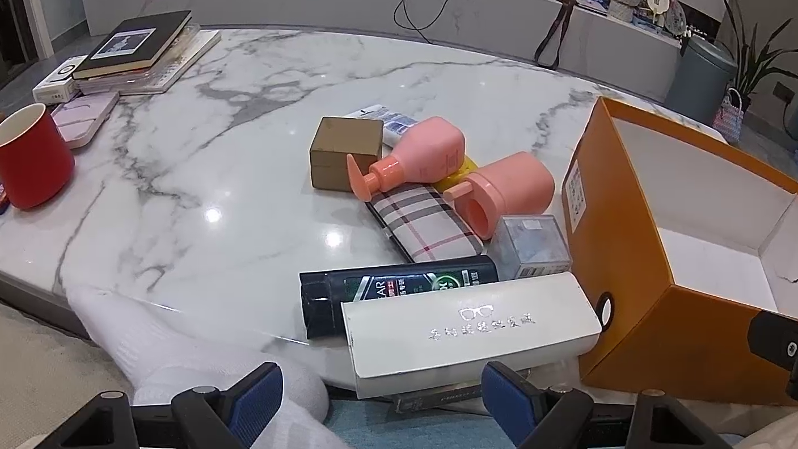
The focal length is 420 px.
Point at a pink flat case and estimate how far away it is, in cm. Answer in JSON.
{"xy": [84, 117], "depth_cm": 44.8}
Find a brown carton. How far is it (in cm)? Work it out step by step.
Pixel: (345, 151)
Endpoints: (309, 152), (380, 156)
Size in pixels = sqrt((380 - 309)^2 + (156 - 152)^2) = 71 px
Physical size ≈ 6.2 cm
Distance from the camera = focal length * physical size / size in pixels = 420 * 6.2 / 71 = 36.7 cm
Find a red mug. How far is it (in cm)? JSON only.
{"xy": [30, 163], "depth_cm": 32.0}
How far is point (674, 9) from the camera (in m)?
1.365
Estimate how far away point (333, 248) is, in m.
0.345
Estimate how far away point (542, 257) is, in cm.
29.4
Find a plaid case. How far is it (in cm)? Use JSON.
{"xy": [425, 225], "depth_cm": 33.7}
